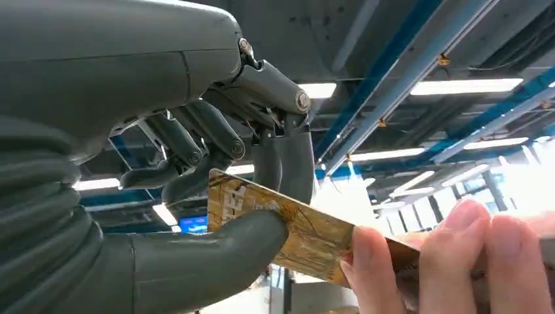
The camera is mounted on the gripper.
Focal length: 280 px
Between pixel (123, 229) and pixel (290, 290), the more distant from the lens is pixel (123, 229).
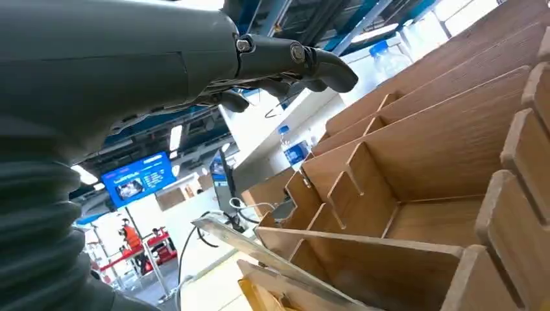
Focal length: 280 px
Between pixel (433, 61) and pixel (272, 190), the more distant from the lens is pixel (272, 190).
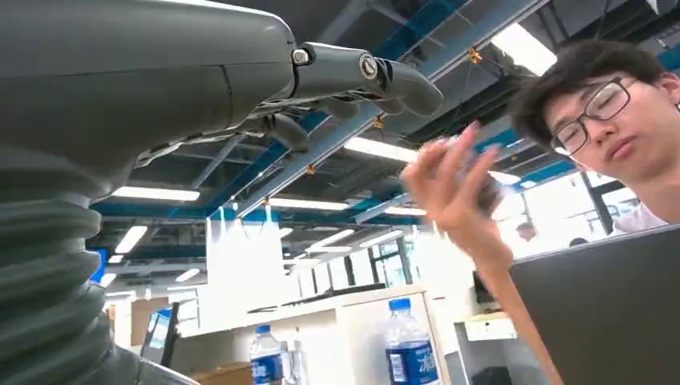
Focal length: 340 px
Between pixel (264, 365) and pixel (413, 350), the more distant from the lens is pixel (264, 365).
